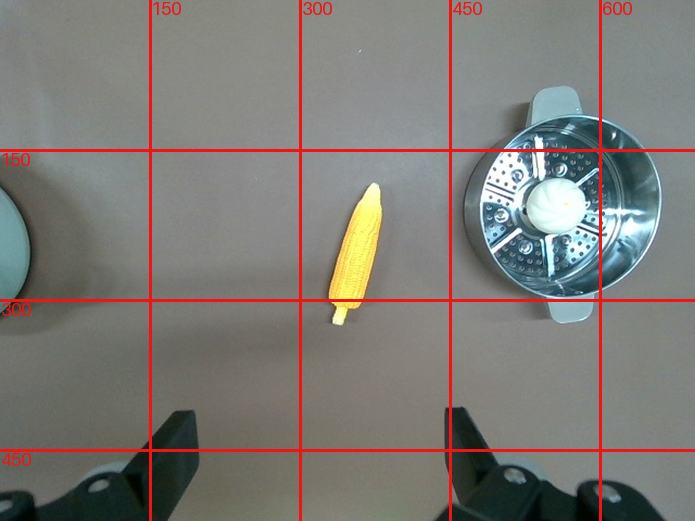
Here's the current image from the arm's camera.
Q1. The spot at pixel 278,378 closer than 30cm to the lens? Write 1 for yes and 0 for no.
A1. 0

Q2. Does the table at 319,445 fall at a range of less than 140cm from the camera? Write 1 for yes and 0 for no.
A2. 1

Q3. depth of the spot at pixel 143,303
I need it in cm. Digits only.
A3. 62.8

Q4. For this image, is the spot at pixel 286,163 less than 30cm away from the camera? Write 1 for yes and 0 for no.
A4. 0

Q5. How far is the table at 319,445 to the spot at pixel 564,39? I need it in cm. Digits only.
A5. 69.9

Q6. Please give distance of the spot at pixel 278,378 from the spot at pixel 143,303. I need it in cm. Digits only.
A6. 23.2

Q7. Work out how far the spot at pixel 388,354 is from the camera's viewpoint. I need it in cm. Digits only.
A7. 64.2

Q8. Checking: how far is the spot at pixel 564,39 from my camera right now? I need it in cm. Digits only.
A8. 58.0

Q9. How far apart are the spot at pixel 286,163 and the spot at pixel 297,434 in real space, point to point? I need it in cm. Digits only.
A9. 41.6

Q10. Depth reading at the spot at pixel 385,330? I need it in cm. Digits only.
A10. 63.7

